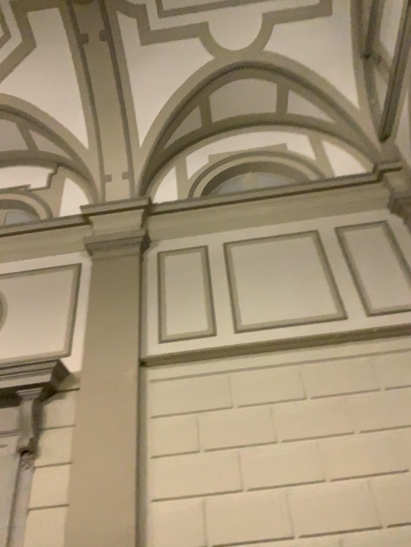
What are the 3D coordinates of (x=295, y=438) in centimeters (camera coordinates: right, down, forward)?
(76, 143, 384)

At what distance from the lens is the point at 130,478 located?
12.1 ft

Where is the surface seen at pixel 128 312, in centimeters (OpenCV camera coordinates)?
(-79, 45, 473)

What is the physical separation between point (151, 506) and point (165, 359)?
1296 mm

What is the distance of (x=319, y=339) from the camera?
438 centimetres

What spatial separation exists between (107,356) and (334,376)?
6.98 ft

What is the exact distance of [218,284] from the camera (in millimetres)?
4980

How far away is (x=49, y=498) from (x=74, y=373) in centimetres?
106

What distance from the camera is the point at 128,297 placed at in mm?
4883

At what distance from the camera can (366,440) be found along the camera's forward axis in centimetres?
374

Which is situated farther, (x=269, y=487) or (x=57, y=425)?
(x=57, y=425)

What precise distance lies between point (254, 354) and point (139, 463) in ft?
4.64

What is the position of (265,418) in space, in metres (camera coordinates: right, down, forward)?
(0.53, 1.31, 3.97)

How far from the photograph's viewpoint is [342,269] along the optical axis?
486 centimetres

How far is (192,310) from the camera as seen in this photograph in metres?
4.79

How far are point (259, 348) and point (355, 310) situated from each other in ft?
3.40

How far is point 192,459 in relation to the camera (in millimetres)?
3832

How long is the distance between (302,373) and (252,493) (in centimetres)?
112

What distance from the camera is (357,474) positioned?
3594 millimetres
